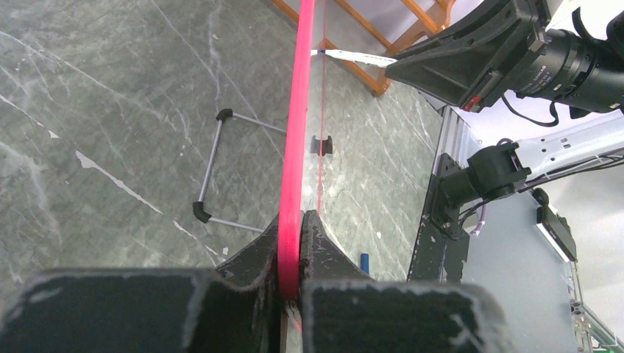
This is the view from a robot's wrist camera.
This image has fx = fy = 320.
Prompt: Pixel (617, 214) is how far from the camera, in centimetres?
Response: 85.6 centimetres.

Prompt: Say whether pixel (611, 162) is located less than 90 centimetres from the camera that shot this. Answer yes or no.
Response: Yes.

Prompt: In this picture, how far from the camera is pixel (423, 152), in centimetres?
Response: 65.6 centimetres.

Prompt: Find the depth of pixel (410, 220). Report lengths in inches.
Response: 21.6 inches.

